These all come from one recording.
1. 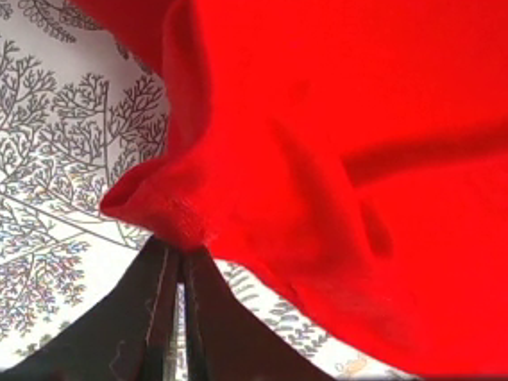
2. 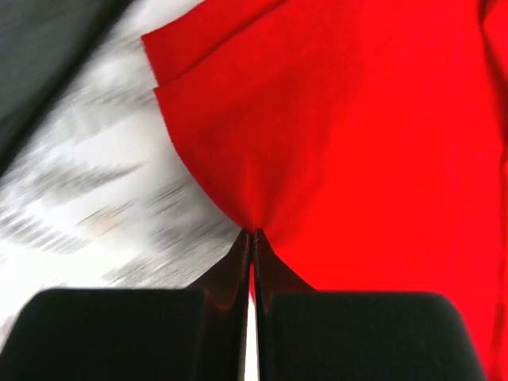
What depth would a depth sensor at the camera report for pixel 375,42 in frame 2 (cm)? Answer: 13.2 cm
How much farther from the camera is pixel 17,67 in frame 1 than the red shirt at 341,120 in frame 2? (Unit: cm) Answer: 2.9 cm
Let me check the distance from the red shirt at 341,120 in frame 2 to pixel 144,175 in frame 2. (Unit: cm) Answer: 8.9 cm
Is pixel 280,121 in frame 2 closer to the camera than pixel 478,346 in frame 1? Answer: yes
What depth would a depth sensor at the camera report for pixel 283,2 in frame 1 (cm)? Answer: 19.7 cm
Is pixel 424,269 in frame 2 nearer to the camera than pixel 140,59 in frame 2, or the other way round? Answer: pixel 140,59 in frame 2
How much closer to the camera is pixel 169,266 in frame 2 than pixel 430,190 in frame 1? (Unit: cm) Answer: 14.4 cm
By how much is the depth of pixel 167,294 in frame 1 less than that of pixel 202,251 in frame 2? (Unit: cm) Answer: 3.8 cm
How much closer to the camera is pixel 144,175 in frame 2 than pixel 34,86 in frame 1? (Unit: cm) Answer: 4.8 cm
